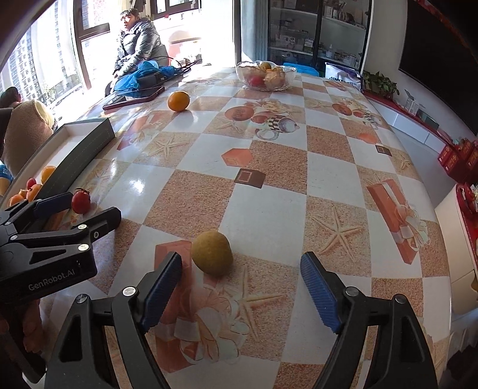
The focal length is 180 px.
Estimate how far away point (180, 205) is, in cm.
14.6
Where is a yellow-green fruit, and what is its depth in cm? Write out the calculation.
Position in the image: (211, 253)
Opposite edges: (192, 259), (230, 249)
Size in the image = √((230 − 192)² + (259 − 249)²) = 39 px
Real size ≈ 2.4 cm
Distance = focal length × real size ÷ size in the image = 180 × 2.4 ÷ 39 = 11.1 cm
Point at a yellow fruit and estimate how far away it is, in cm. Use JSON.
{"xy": [178, 101], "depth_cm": 23.6}
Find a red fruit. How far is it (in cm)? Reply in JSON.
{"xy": [82, 200], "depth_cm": 12.9}
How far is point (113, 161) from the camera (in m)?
0.185
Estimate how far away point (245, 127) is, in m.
0.217
